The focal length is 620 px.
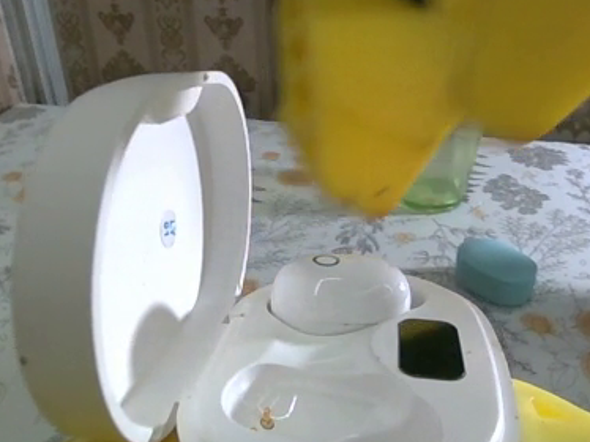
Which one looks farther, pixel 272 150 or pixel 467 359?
pixel 272 150

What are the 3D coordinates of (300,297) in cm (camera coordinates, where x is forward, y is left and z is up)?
(9.1, -0.1, -1.1)

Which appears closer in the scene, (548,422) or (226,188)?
(548,422)

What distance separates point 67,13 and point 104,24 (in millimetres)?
51

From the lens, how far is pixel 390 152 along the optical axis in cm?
11.2

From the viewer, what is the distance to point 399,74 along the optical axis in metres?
0.10

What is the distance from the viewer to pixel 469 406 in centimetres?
6.8

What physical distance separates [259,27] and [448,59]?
2.221 ft

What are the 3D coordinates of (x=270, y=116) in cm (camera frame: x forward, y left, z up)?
(78.2, 3.0, 13.3)

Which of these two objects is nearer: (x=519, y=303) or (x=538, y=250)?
(x=519, y=303)

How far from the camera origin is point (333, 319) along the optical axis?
0.285 feet

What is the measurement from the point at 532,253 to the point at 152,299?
43.2 cm

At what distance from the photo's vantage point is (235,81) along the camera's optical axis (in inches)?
30.33

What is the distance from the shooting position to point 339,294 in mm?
91

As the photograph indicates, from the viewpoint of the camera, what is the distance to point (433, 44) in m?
0.09

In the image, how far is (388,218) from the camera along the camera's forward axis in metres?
0.52

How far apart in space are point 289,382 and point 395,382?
13 mm

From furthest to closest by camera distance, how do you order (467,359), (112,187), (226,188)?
(226,188) > (467,359) > (112,187)

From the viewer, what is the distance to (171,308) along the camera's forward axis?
0.09m

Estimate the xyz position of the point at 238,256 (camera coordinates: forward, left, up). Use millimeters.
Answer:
(106, 9, -6)

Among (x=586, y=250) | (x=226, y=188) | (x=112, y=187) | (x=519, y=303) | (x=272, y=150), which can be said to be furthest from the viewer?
(x=272, y=150)

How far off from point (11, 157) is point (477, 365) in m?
0.67

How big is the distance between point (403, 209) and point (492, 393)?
0.47 meters
